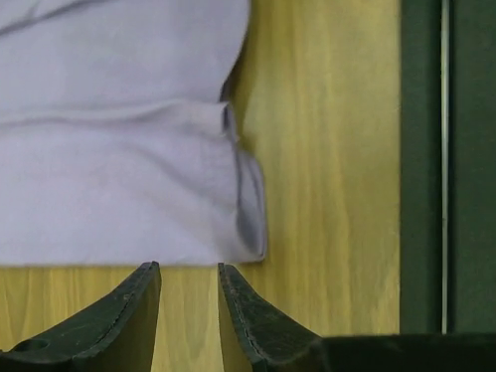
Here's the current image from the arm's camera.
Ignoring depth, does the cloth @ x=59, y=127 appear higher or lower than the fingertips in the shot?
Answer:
Higher.
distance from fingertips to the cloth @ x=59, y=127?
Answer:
158 millimeters.
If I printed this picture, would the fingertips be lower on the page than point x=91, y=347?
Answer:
No.
